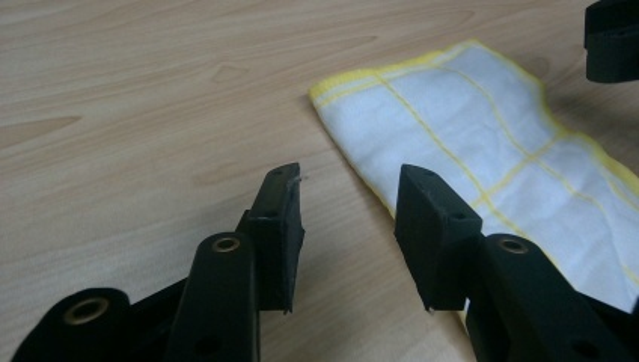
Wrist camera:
1. Find the cloth. Give the pixel, then the depth in cm.
(483,128), 17.3 cm
